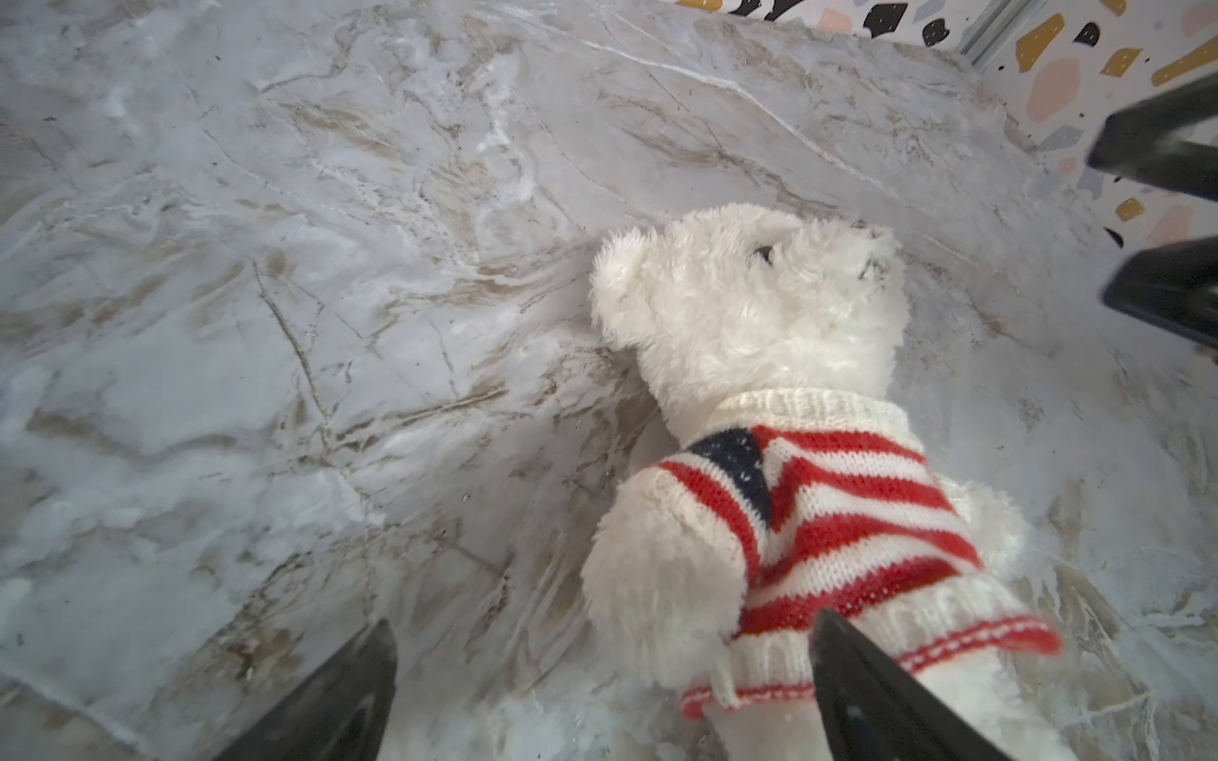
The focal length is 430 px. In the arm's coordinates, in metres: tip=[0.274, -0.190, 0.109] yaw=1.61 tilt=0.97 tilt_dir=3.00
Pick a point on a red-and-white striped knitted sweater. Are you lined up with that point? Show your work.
Red-and-white striped knitted sweater: at (857, 520)
Going straight down, the gripper lands at: (535, 645)
Offset right in the image ≈ 0.079 m
Offset up in the image ≈ 0.030 m
Image right, in the arm's axes = (cos(yaw), sin(yaw)) = (cos(1.61), sin(1.61)) = (-0.039, 0.999)
Image up, in the arm's axes = (-sin(yaw), cos(yaw)) = (-0.999, -0.039)
Move = offset right · image right + offset up · image up = 0.079 · (-0.039, 0.999) + 0.030 · (-0.999, -0.039) = (-0.033, 0.078) m
Goal = tip + move = (0.274, -0.190) + (-0.033, 0.078) = (0.241, -0.112) m
Length of the move = √((-0.033)² + 0.078²) = 0.085 m
Lined up (within 0.02 m)? 0.085 ≥ 0.02, so no
